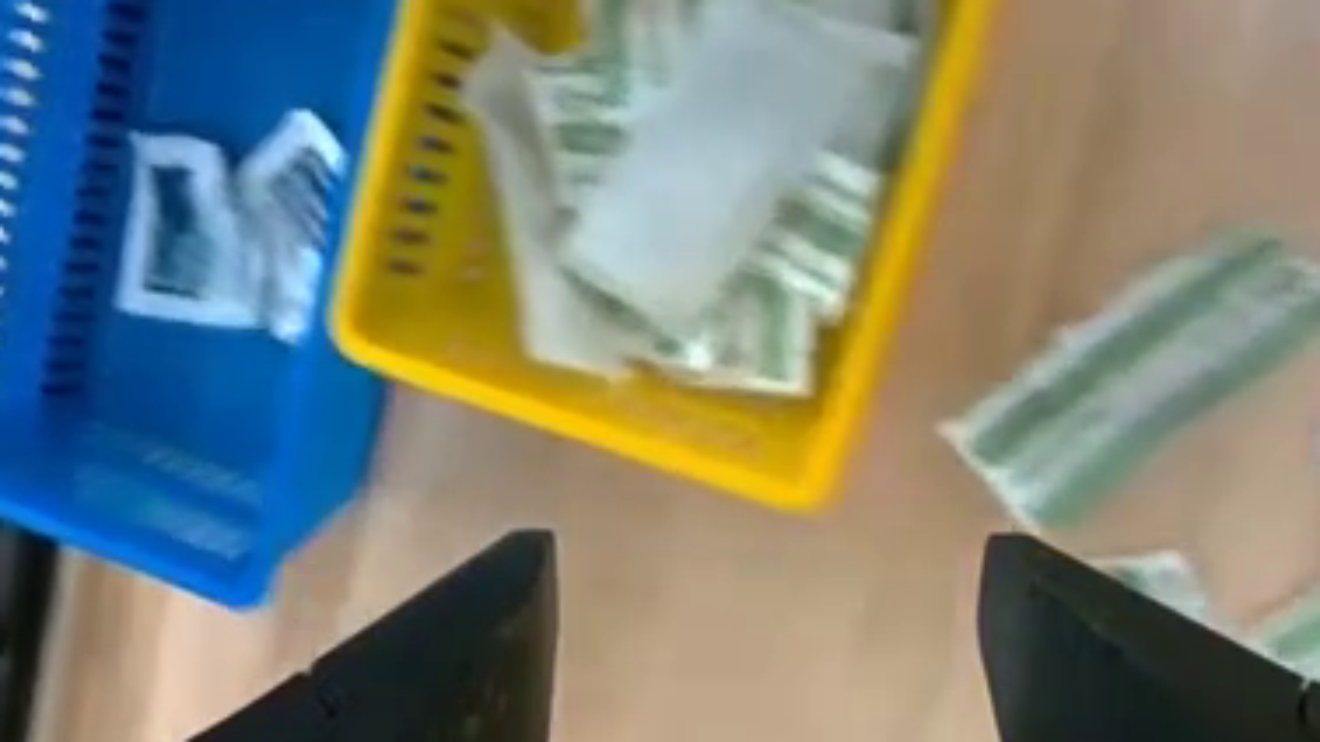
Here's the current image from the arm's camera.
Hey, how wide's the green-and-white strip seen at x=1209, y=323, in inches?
The green-and-white strip seen at x=1209, y=323: about 1.2 in.
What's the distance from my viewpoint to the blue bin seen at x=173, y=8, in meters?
Somewhere near 0.305 m.
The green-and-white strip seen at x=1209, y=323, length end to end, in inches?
3.2 in end to end.
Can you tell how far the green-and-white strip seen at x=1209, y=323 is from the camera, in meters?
Maybe 0.246 m.
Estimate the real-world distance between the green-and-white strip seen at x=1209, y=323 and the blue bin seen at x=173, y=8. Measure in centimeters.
I get 27.4 cm.
